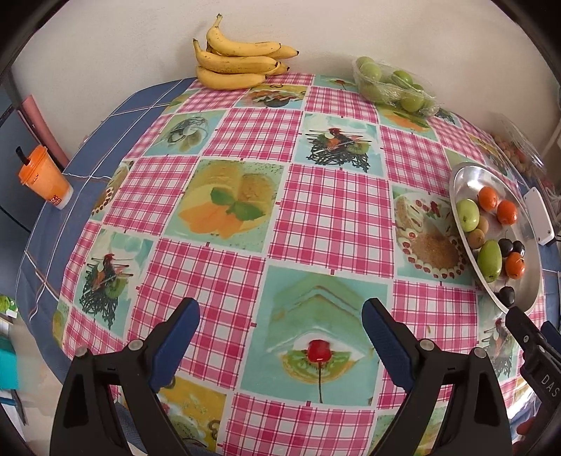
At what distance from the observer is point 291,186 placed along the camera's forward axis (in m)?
0.236

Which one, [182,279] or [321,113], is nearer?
[182,279]

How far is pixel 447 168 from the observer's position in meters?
0.247

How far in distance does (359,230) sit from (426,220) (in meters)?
0.092

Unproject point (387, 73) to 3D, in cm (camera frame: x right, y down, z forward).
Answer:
(21.4, -33.4, 29.0)

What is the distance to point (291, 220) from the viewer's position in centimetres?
21.7

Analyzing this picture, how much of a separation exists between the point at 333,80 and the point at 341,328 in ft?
1.575

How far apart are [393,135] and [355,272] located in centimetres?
23.8

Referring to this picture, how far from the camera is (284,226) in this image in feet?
0.702

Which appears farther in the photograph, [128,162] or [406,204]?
[128,162]

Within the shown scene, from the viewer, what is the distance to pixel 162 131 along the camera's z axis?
31.0 cm

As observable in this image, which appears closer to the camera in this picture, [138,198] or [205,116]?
[138,198]

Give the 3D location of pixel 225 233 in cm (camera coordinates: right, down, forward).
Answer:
(-5.4, -0.8, 21.4)

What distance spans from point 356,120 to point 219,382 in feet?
1.251

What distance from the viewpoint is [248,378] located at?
152mm

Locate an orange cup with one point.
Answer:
(45, 181)

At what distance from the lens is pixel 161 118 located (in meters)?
0.333

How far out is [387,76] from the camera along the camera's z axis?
29.2 centimetres
